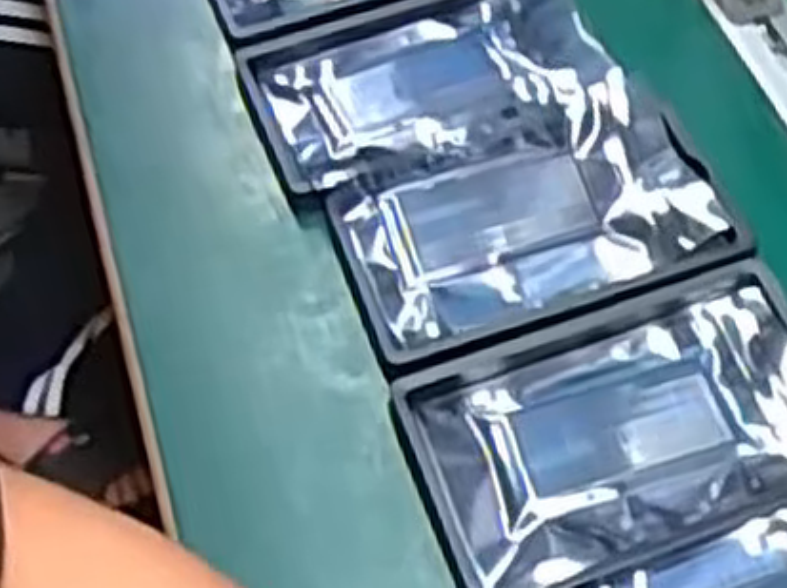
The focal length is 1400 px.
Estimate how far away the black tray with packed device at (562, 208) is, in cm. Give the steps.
Edges: (355, 290), (701, 167)
True span: about 15.3 cm
Apparent span = sqrt((701 - 355)^2 + (290 - 167)^2) = 367 px
Depth = focal length * true span / apparent span = 1400 * 15.3 / 367 = 58.4 cm
